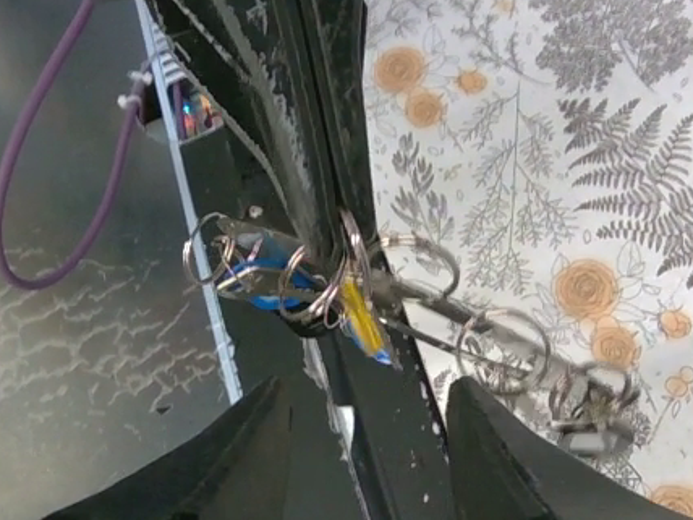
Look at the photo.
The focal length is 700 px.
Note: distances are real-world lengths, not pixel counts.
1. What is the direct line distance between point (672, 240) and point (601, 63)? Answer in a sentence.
It comes to 0.139 m.
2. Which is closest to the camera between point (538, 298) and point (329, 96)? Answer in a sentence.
The closer one is point (329, 96).
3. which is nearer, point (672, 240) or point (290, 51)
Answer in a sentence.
That would be point (290, 51).
